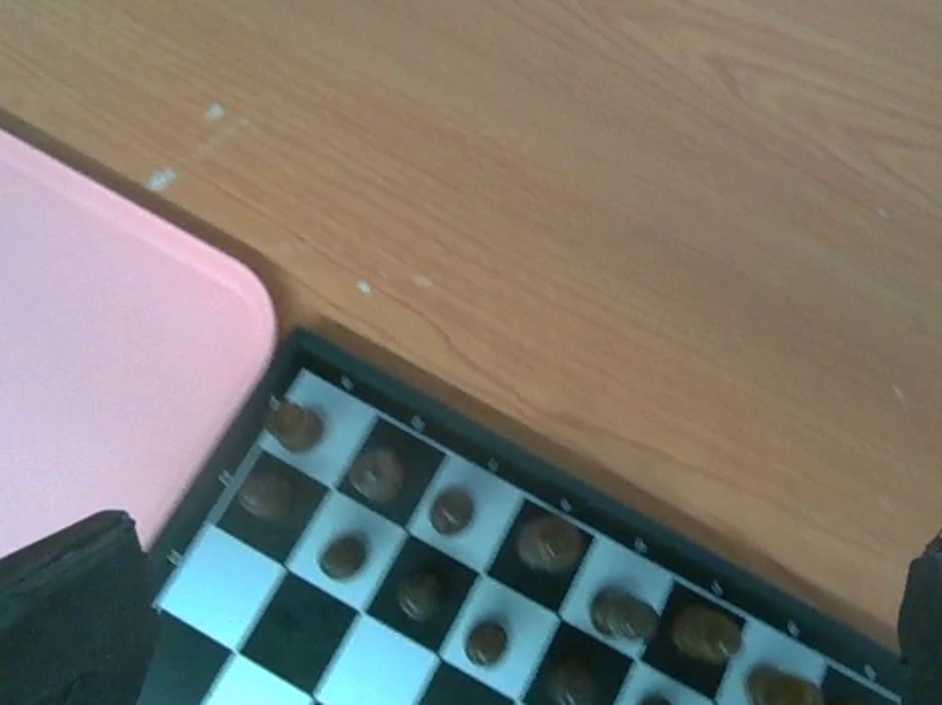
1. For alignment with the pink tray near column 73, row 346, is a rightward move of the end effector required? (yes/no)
No
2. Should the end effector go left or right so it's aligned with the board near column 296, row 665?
Left
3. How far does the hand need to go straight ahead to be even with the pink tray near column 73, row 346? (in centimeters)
19.7 centimeters
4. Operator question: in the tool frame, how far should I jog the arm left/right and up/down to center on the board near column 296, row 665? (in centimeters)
Left: 8.2 centimeters, down: 16.3 centimeters
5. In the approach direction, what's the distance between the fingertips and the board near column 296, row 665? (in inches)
4.6 inches
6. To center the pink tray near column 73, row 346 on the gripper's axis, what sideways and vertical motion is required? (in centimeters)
Left: 18.4 centimeters, down: 8.2 centimeters
